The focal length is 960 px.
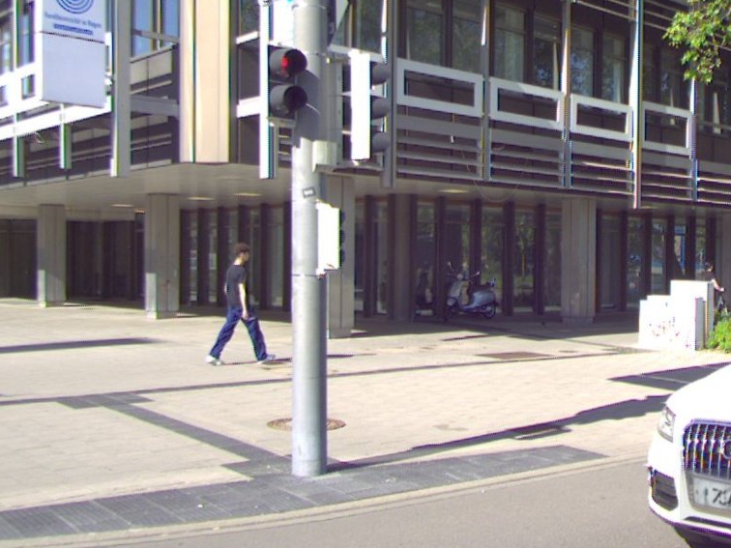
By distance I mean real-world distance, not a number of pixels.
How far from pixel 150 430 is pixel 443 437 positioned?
2.78 m

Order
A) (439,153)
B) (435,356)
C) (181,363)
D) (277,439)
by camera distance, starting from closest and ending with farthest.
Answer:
(277,439) < (181,363) < (435,356) < (439,153)

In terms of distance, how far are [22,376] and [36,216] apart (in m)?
19.1

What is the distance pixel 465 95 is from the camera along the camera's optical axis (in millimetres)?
20304

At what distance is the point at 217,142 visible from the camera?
1716 centimetres

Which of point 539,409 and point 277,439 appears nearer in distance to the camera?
point 277,439

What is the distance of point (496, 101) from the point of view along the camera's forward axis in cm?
1941

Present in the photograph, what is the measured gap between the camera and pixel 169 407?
10741 mm

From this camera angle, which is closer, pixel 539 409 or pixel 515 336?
pixel 539 409

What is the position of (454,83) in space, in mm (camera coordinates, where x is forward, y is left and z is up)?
(20200, -1920, 3859)

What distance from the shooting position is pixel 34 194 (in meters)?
27.6

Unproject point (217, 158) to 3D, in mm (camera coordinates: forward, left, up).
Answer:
(17144, 2480, 1917)

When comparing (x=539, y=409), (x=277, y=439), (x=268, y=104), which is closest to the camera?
(x=268, y=104)

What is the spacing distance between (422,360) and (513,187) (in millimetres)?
7843

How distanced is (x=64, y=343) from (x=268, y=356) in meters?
4.78

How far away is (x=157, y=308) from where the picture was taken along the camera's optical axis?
24880 millimetres

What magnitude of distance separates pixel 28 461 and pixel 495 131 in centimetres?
1313

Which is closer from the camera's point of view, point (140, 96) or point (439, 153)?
point (140, 96)

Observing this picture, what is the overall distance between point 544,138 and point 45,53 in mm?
9802

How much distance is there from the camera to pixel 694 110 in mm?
23699

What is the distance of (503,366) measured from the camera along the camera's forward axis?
1430 centimetres

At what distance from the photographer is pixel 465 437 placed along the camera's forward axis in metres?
9.09

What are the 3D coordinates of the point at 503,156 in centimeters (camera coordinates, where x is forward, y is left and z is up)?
(2104, -308, 251)
